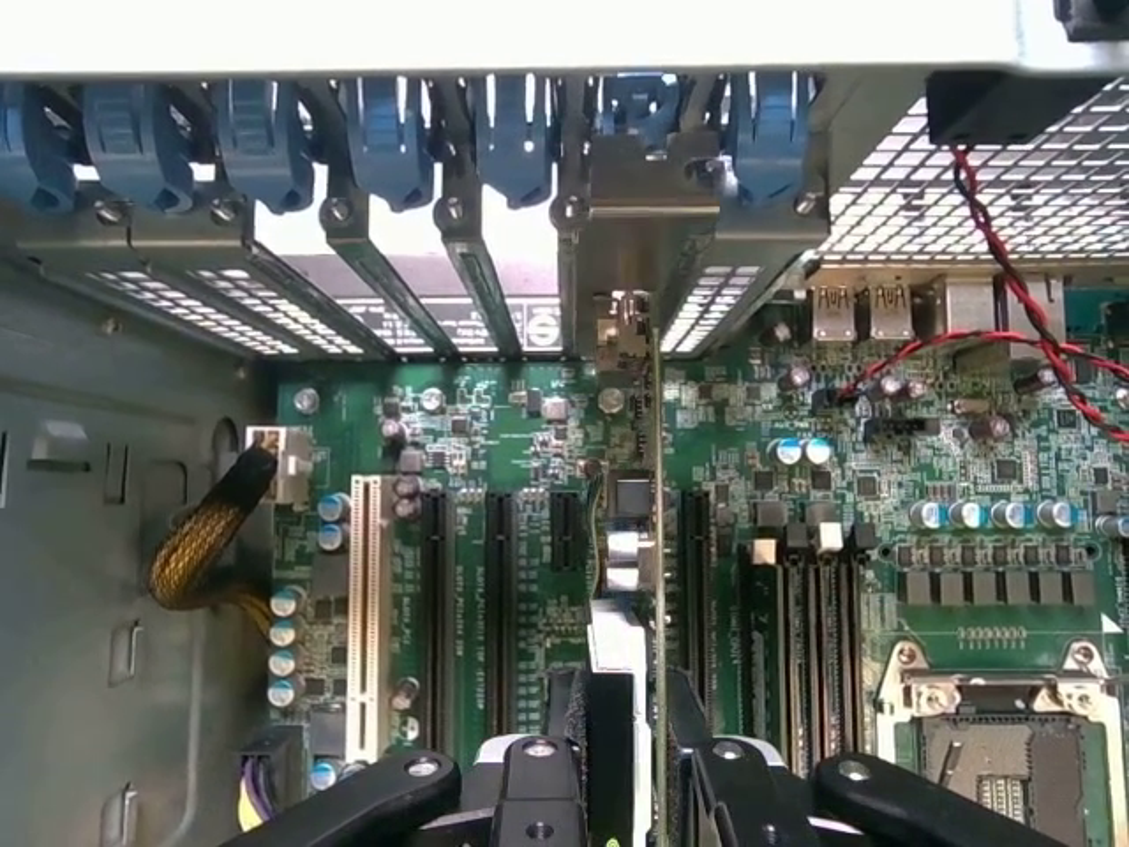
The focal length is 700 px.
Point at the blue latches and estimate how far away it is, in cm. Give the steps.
Pixel: (510, 133)
Opposite edges: (476, 144), (546, 138)
Size in the image = √((546 - 476)² + (144 - 138)²) = 70 px
Real size ≈ 1.1 cm
Distance from the camera = focal length · real size / size in the image = 700 · 1.1 / 70 = 11.0 cm
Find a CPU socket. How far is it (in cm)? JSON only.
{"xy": [988, 749], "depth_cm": 21.5}
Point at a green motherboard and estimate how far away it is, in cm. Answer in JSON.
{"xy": [510, 442], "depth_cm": 22.8}
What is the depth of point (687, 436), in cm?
22.8
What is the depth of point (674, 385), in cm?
22.9
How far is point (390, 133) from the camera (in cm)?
10.6
